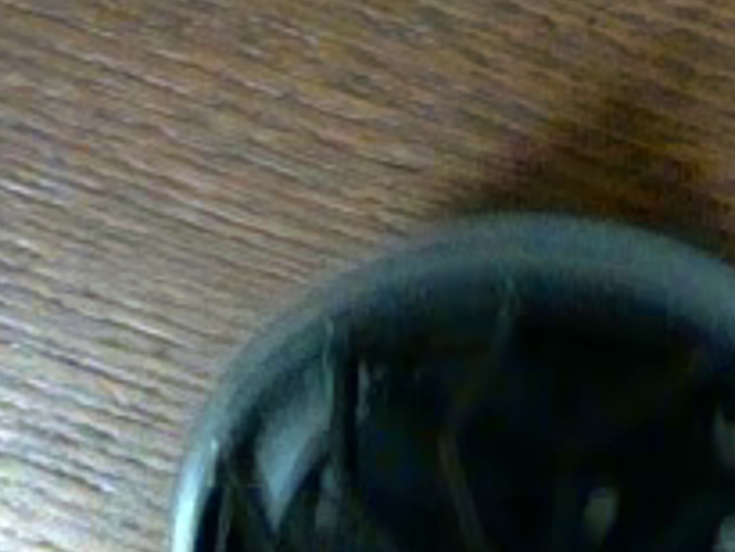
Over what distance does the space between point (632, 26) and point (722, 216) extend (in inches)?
0.66

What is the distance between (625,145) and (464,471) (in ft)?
0.10

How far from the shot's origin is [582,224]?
0.311 feet

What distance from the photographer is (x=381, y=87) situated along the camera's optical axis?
98 millimetres

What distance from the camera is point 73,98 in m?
0.11

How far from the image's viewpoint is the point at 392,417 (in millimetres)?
81

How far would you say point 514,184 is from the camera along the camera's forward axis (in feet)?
0.32

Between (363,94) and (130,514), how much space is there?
4.6 centimetres

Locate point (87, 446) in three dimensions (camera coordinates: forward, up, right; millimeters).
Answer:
(113, -16, -25)

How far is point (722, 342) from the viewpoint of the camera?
0.250 ft

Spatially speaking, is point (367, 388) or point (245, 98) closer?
point (367, 388)

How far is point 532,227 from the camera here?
0.10 m

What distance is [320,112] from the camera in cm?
10.0

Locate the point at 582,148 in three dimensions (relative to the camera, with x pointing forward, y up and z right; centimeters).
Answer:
(9.4, 1.0, 1.8)

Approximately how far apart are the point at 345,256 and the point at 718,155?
3.3 centimetres

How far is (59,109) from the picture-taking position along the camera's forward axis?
10.7 cm

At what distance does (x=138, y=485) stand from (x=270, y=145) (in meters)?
0.04

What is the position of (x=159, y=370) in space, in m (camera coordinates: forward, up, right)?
(0.109, -0.009, -0.018)
